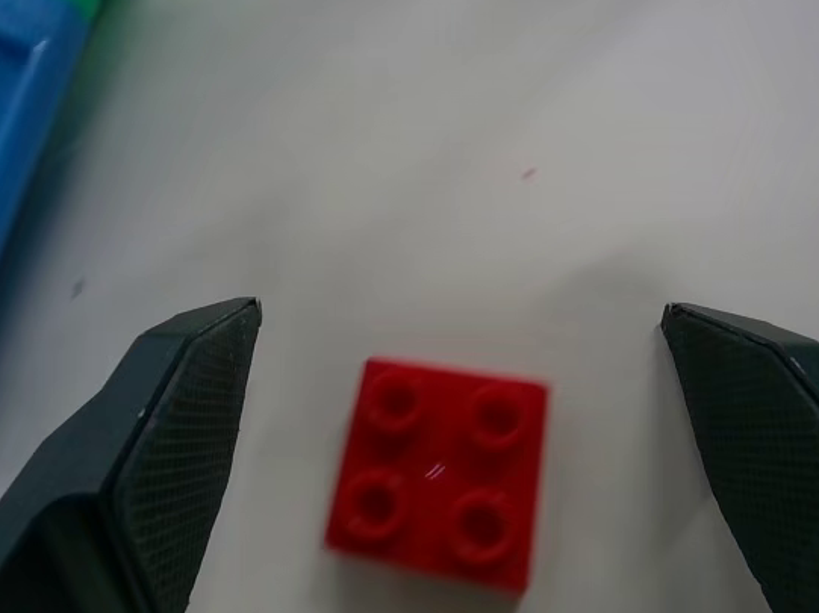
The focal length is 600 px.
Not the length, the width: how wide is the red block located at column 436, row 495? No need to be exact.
3 cm
